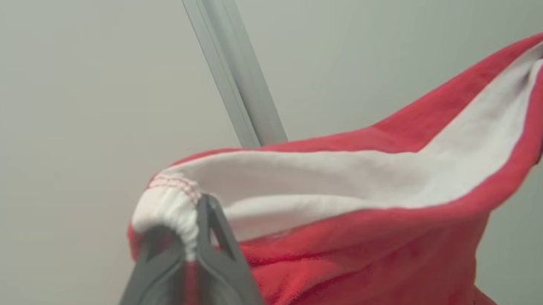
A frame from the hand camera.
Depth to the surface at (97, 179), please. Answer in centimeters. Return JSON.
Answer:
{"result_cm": 33.5}
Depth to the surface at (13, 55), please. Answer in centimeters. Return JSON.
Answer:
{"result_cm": 30.0}
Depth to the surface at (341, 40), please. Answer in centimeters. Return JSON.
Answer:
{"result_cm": 55.9}
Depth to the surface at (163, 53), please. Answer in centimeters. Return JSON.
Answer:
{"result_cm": 39.5}
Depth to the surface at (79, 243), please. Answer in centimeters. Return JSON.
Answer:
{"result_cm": 31.6}
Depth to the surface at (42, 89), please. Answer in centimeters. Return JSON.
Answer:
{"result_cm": 31.3}
